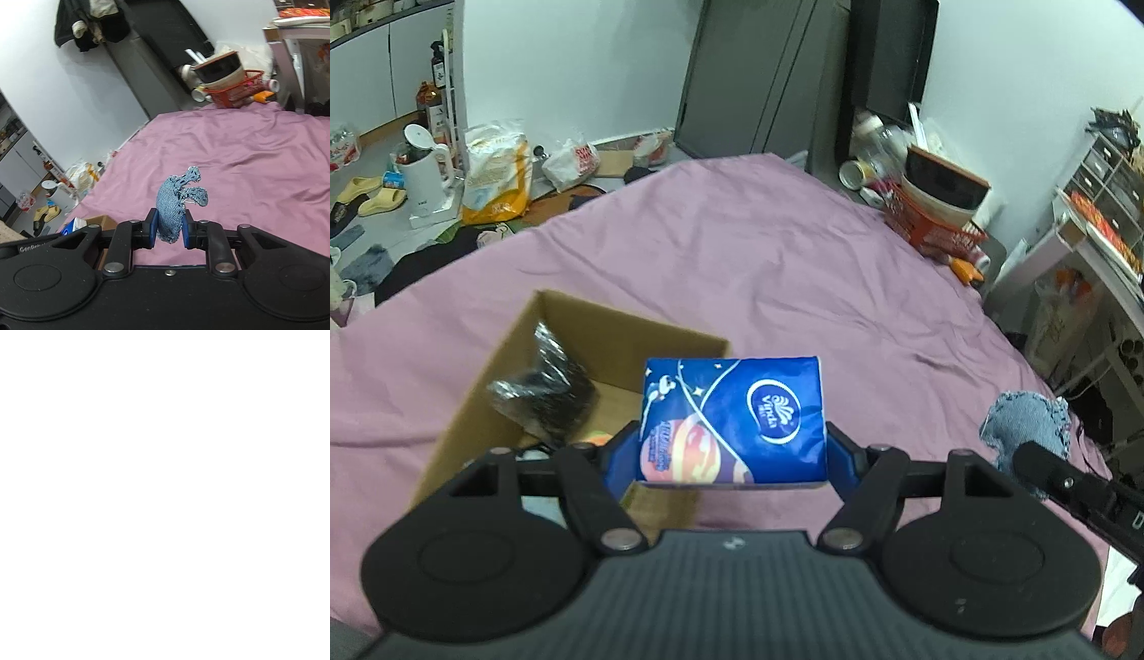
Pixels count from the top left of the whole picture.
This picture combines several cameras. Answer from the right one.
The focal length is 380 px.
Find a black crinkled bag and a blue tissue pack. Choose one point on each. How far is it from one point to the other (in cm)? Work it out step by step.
Black crinkled bag: at (549, 395), depth ≈ 24.2 cm
Blue tissue pack: at (732, 421), depth ≈ 12.7 cm
Gap across the image ≈ 12.9 cm
Depth gap = 24.2 - 12.7 = 11.5 cm
Total distance = √(gap across the image² + depth gap²) = √(12.9² + 11.5²) = 17.3 cm
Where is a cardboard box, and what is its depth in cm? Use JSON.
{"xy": [482, 385], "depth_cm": 20.4}
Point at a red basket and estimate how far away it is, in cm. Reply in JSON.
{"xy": [936, 228], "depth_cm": 54.8}
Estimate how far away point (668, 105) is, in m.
1.390
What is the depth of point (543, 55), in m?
0.855
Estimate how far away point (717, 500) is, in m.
0.275
